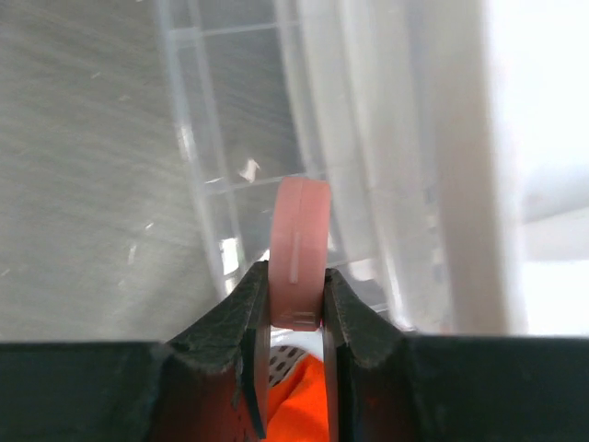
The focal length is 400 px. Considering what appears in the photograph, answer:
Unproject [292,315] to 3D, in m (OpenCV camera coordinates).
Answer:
(-0.001, 0.030, 0.125)

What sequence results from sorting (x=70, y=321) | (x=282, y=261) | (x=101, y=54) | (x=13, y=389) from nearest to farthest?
(x=13, y=389) < (x=282, y=261) < (x=101, y=54) < (x=70, y=321)

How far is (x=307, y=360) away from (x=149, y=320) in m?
0.13

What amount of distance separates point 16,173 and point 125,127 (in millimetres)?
78

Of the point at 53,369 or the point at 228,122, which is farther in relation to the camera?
the point at 228,122

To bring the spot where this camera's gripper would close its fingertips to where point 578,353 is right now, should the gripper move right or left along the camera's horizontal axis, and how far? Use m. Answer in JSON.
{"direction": "right", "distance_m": 0.023}

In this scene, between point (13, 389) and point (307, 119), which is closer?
point (13, 389)

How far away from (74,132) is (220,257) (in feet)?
0.44

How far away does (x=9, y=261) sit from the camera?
0.934 ft

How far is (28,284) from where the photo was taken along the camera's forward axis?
29.1 centimetres

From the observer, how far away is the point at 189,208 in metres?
0.30

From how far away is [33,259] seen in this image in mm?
287

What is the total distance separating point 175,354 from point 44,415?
12mm

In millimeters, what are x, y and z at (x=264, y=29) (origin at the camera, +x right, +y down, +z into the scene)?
(-21, -134, 281)

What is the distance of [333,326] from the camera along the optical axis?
97 millimetres

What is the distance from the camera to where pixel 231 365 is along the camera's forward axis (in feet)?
0.22

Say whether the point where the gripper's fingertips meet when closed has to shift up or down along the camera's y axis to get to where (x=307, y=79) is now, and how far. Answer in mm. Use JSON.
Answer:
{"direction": "up", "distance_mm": 125}

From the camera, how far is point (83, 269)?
0.972ft

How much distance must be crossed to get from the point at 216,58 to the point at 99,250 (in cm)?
16.2

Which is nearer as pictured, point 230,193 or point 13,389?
point 13,389

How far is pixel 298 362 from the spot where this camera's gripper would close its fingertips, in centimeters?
15.0

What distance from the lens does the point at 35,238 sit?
0.28 m

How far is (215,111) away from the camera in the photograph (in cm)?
28.8

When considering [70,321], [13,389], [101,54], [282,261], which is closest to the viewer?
[13,389]

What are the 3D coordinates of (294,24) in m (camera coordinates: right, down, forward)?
(0.001, -0.140, 0.284)

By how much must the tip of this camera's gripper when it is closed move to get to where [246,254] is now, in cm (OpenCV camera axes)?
(-4.0, 0.7, 17.0)

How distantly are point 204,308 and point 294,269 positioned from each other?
0.22 metres
